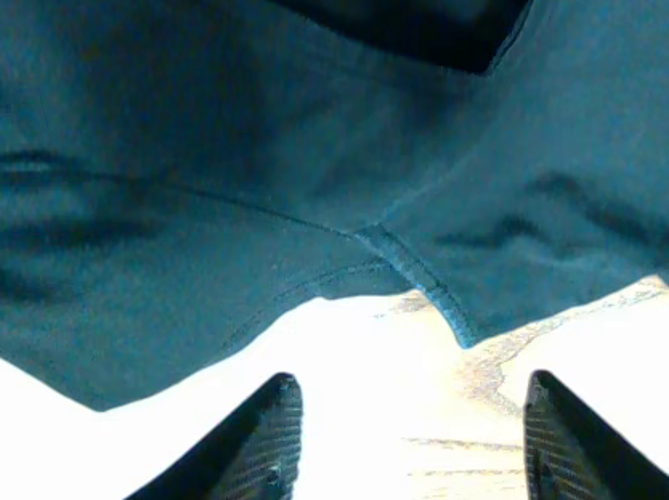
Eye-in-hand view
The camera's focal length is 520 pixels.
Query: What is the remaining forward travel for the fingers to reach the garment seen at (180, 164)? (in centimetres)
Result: 6.1 centimetres
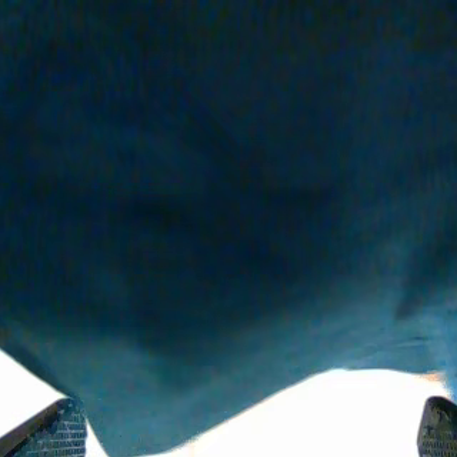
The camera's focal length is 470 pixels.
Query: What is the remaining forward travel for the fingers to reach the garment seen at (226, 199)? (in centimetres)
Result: 2.4 centimetres
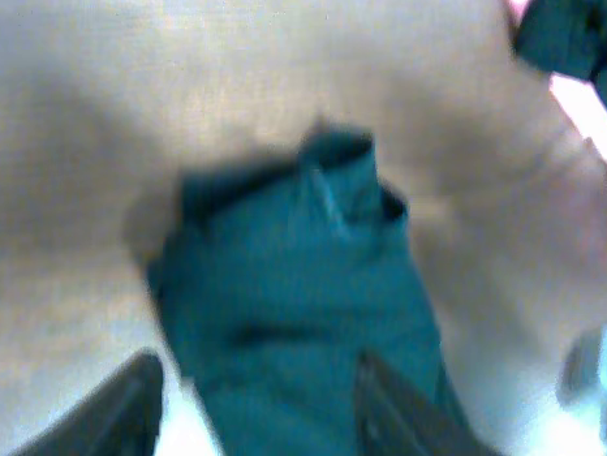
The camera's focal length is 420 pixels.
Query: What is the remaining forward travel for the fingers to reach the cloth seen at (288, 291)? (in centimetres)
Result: 10.0 centimetres
